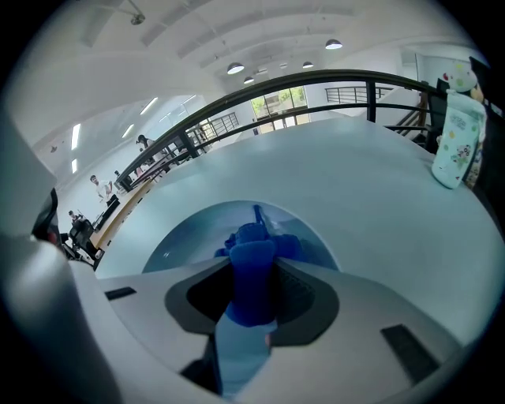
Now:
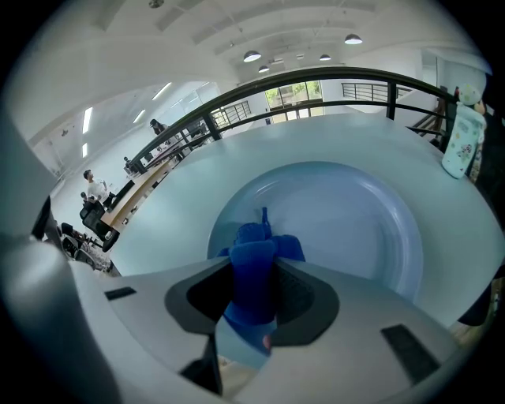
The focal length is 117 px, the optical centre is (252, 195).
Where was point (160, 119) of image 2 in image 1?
[148, 134]
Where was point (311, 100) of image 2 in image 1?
[296, 108]
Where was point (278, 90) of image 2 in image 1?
[264, 99]
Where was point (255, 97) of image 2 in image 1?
[241, 107]
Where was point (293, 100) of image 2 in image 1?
[280, 109]
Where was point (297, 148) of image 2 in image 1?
[252, 171]
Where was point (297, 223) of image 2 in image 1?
hidden
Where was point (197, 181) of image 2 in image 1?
[159, 210]
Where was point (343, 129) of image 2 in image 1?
[311, 140]
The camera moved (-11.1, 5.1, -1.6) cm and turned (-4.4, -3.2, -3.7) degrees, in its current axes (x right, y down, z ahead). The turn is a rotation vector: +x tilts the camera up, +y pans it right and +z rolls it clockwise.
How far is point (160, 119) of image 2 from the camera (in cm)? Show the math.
Same point in image 1: (148, 134)
Lens distortion: too large to triangulate
Depth by eye ≈ 440.1 cm
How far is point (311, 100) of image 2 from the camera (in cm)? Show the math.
Same point in image 1: (296, 108)
Lens distortion: too large to triangulate
Depth by eye ≈ 490.8 cm
